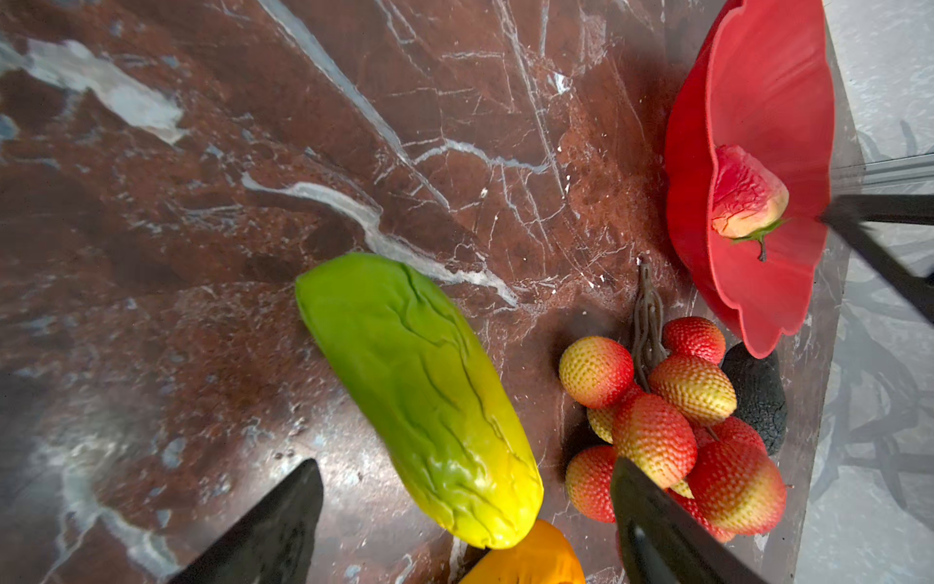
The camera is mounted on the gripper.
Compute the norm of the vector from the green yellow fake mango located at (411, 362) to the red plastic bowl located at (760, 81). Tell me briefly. ~368 mm
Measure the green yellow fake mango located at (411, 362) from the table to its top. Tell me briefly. I'd say 46 mm.
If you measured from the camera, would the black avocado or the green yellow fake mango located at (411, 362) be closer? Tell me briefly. Should be the green yellow fake mango.
